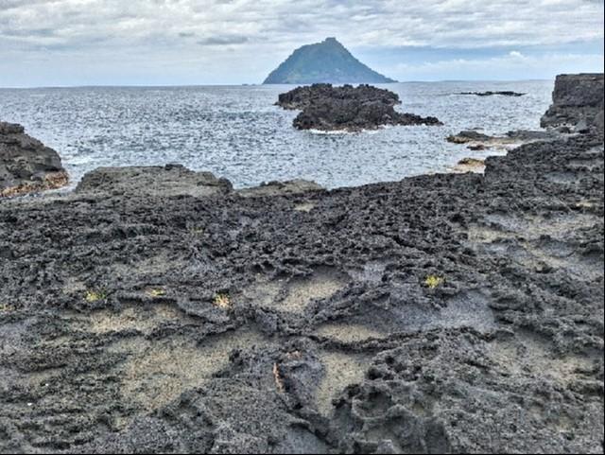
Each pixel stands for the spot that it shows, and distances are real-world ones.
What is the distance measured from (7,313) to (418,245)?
944 cm

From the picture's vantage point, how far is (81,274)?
1535 centimetres

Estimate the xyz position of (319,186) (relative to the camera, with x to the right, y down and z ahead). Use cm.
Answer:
(88, -205, 3017)

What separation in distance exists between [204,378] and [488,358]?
4717mm

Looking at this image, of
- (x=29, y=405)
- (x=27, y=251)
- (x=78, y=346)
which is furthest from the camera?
(x=27, y=251)

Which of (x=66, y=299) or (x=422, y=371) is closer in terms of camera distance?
(x=422, y=371)

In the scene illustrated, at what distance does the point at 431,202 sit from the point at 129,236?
9235mm

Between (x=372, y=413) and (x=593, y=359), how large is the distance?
12.2 feet

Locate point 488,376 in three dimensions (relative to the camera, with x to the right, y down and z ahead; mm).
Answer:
(2662, 2127, 8578)

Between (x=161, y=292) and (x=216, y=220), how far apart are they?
20.5ft

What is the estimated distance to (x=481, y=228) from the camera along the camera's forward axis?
1567cm

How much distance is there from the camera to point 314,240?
639 inches

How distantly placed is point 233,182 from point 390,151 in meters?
18.0

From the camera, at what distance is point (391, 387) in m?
8.36

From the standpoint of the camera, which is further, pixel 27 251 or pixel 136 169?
pixel 136 169

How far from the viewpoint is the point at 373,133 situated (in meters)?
65.5

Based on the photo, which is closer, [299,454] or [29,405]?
[299,454]

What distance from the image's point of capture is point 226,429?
25.6 feet

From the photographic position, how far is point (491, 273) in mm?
12609

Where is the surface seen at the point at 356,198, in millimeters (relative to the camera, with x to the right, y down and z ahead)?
(1933, -1042, 21281)

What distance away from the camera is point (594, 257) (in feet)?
40.3

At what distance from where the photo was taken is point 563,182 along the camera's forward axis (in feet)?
59.4

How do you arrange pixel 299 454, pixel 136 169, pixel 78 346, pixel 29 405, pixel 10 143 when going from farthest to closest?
pixel 10 143, pixel 136 169, pixel 78 346, pixel 29 405, pixel 299 454
